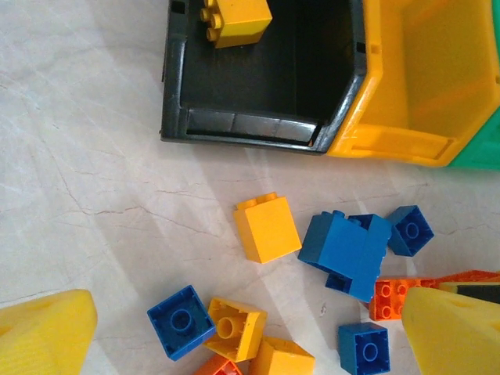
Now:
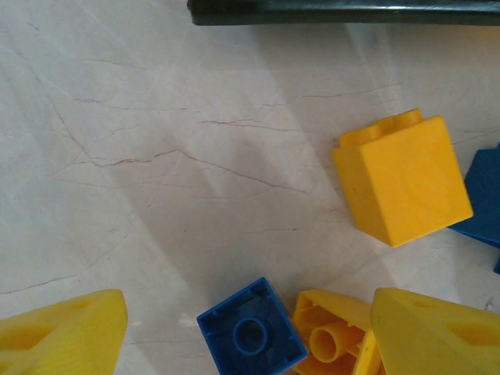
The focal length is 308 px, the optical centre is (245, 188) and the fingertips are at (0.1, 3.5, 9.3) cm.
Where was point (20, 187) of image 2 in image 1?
[27, 225]
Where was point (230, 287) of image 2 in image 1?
[169, 294]
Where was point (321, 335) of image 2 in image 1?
[224, 322]
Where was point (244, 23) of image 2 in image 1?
[187, 143]
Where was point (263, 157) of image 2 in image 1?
[193, 214]
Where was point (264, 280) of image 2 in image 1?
[191, 287]
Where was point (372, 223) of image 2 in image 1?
[253, 252]
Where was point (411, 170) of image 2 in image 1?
[270, 222]
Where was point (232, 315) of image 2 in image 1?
[170, 310]
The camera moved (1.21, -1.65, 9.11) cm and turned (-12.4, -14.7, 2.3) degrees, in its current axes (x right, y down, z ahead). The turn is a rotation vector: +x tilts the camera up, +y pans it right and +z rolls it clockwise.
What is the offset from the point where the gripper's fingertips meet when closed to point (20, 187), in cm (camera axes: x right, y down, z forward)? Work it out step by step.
Match in image 1: (27, 225)
Lens distortion: small
Corrected for the turn = (27, 225) rotated by (12.4, 14.7, -2.3) degrees = (130, 163)
Parallax in x = 130 - 20 = 110 px
Pixels from centre = 130 - 245 = -115 px
Depth = (focal length * move right - pixels from centre * move ahead) / parallax = (308 * 1.21 - (-115) * 9.11) / 110 = (372.68 - (-1047.65)) / 110 = 1420.33 / 110 = 12.9 cm
Right of the camera ~ -9.6 cm
Down from the camera ~ -0.1 cm
Offset = (right, down, depth) - fingertips = (-9.6, -0.1, 12.9) - (0.1, 3.5, 9.3) = (-9.7, -3.6, 3.6) cm
Is that point where the fingertips would close? no
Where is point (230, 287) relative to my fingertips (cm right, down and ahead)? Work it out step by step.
Match in image 1: (169, 294)
Lens distortion: small
Corrected for the turn = (169, 294) rotated by (12.4, 14.7, -2.3) degrees = (254, 223)
Parallax in y = 223 - 287 = -64 px
Pixels from centre = 223 - 188 = 35 px
Depth = (focal length * move down - pixels from centre * move ahead) / parallax = (308 * (-1.65) - 35 * 9.11) / (-64) = (-508.2 - 318.85) / (-64) = -827.05 / (-64) = 12.9 cm
Right of the camera = (x - centre x) * depth / focal length = (230 - 245) * 12.9 / 308 = -0.6 cm
Down from the camera = (y - centre y) * depth / focal length = (287 - 188) * 12.9 / 308 = 4.1 cm
Offset = (right, down, depth) - fingertips = (-0.6, 4.1, 12.9) - (0.1, 3.5, 9.3) = (-0.7, 0.6, 3.6) cm
Is that point where the fingertips would close? no
